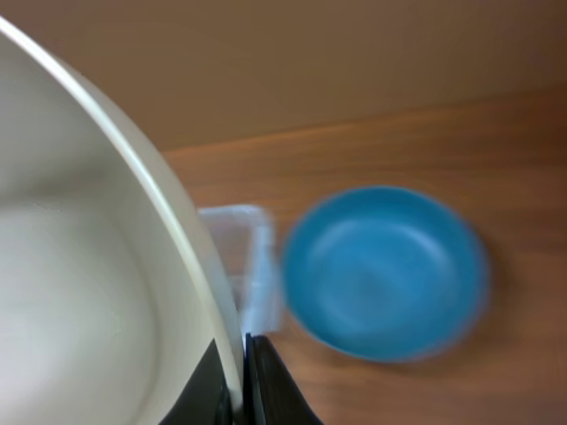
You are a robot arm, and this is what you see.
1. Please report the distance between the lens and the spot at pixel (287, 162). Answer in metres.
0.591 metres.
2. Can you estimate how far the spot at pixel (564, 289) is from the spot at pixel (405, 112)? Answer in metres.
0.307 metres.
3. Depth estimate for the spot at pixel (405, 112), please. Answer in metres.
0.587 metres.
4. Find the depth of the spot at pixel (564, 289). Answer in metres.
0.398 metres.
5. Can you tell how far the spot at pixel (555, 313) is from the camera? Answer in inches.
15.3 inches.
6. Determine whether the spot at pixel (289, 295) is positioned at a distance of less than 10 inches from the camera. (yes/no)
No.
